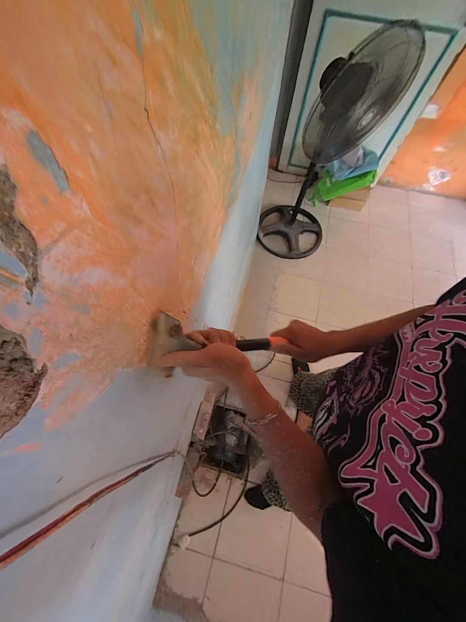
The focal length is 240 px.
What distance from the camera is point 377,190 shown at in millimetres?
2032

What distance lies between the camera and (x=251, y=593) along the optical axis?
1.032 metres

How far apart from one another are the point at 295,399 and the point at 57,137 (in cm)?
131.4

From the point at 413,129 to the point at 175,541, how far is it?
2.776 m

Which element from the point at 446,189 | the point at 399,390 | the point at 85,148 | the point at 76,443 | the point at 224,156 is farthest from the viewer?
the point at 446,189

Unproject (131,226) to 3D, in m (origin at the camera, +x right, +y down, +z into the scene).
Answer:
(-0.075, -0.063, 0.179)

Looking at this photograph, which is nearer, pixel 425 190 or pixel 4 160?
pixel 4 160

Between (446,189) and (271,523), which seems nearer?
(271,523)

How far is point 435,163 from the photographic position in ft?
6.252

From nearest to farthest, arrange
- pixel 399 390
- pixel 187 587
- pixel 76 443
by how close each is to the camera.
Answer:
pixel 76 443 → pixel 399 390 → pixel 187 587

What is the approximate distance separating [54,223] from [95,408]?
6.22 inches

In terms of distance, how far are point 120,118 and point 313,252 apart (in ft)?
5.984

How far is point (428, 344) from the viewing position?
0.278 metres

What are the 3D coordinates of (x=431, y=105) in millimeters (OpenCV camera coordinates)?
(1245, -1289, 1506)

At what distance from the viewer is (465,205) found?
1947 millimetres

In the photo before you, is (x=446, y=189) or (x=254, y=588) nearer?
(x=254, y=588)

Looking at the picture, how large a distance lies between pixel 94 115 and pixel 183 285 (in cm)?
23.7

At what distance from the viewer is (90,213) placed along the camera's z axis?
0.137 meters

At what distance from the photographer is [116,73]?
5.03 inches

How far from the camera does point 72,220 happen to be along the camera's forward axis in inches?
4.96

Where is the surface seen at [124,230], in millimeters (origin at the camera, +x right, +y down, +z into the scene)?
(-78, -58, 172)

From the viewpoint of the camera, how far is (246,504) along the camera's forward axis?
1.141 meters

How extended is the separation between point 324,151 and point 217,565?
2061mm
